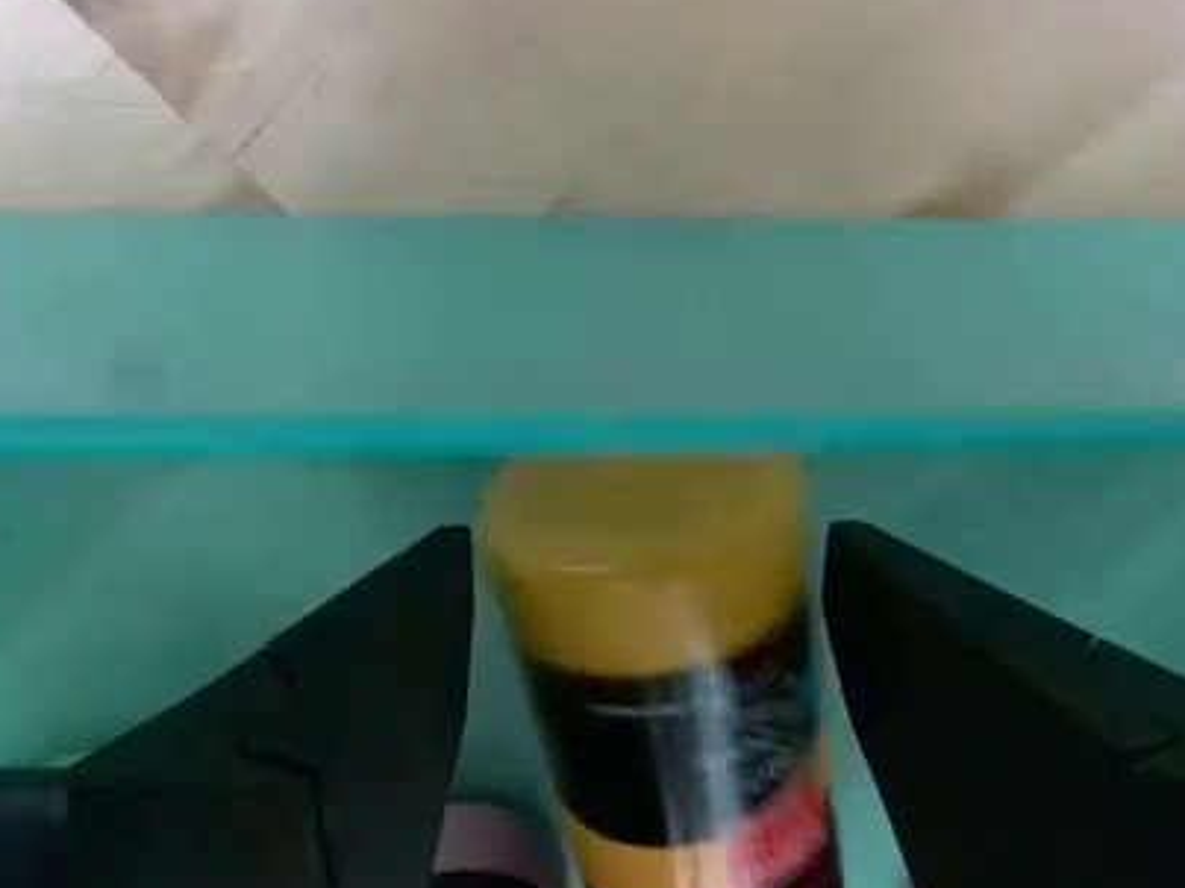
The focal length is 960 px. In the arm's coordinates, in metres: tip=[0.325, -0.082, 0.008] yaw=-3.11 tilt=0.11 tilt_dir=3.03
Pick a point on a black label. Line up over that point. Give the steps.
Black label: pixel (660, 748)
Where the gripper would land: (672, 574)
Error right in the image ≈ -0.006 m
Error up in the image ≈ -0.004 m
Image right, in the arm's axes = (cos(yaw), sin(yaw)) = (cos(-3.11), sin(-3.11)) = (-1.000, -0.032)
Image up, in the arm's axes = (-sin(yaw), cos(yaw)) = (0.032, -1.000)
Move = error right * image right + error up * image up = -0.006 * (-1.000, -0.032) + (-0.004) * (0.032, -1.000) = (0.006, 0.004) m
Target = tip + move = (0.325, -0.082) + (0.006, 0.004) = (0.331, -0.078) m
Distance to move = sqrt(0.006^2 + 0.004^2) = 0.007 m
Lined up already (within 0.02 m)? 0.007 < 0.02, so yes
